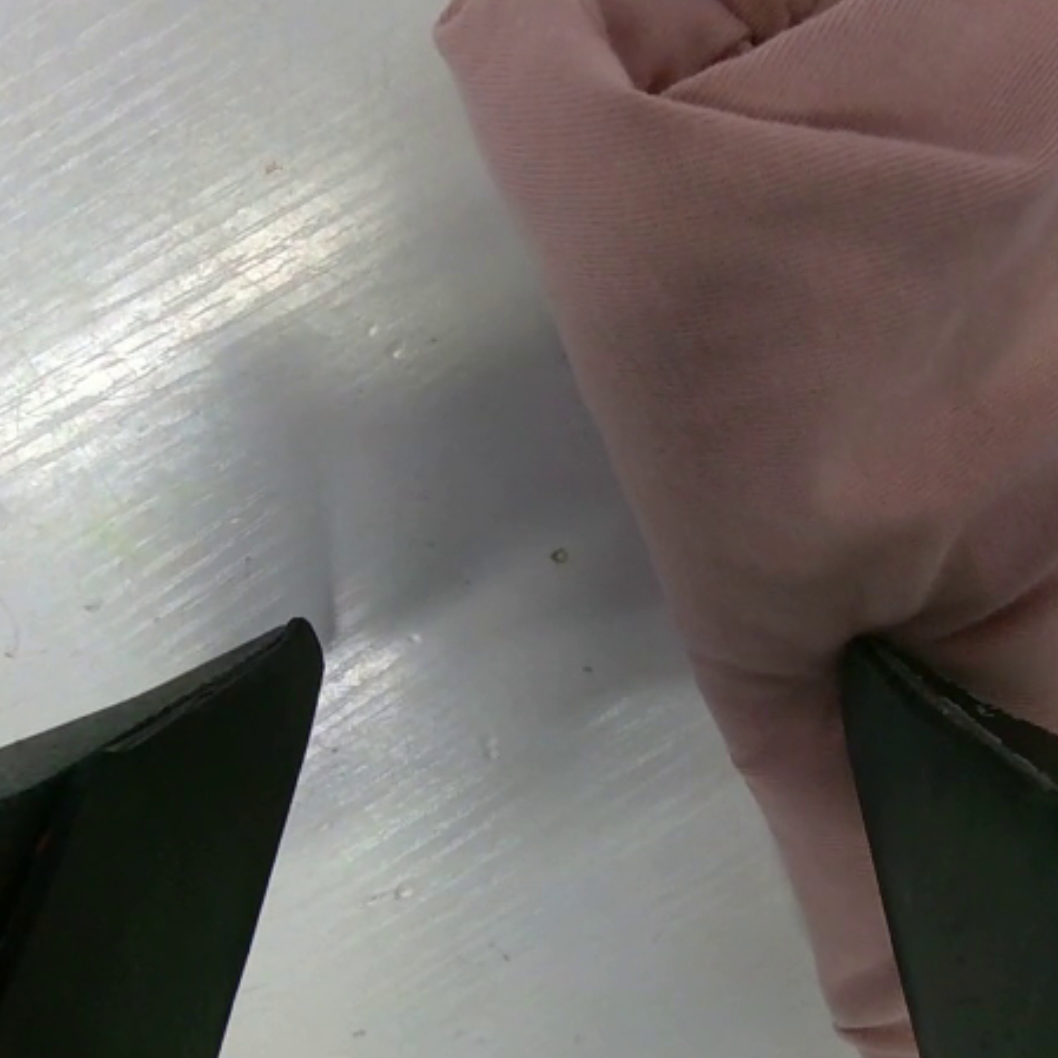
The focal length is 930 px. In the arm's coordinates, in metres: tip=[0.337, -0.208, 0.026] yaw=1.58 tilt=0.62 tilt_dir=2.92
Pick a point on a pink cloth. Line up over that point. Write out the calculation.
Pink cloth: at (856, 265)
Going straight down, the gripper lands at: (566, 614)
Error right in the picture ≈ 0.034 m
Error up in the picture ≈ 0.060 m
Picture right, in the arm's axes = (cos(yaw), sin(yaw)) = (cos(1.58), sin(1.58)) = (-0.009, 1.000)
Picture up, in the arm's axes = (-sin(yaw), cos(yaw)) = (-1.000, -0.009)
Move = error right × picture right + error up × picture up = 0.034 × (-0.009, 1.000) + 0.060 × (-1.000, -0.009) = (-0.060, 0.033) m
New position = tip + move = (0.337, -0.208) + (-0.060, 0.033) = (0.277, -0.175) m
Length of the move = √((-0.060)² + 0.033²) = 0.068 m
Lined up before moving (within 0.02 m)? 0.068 ≥ 0.02, so no
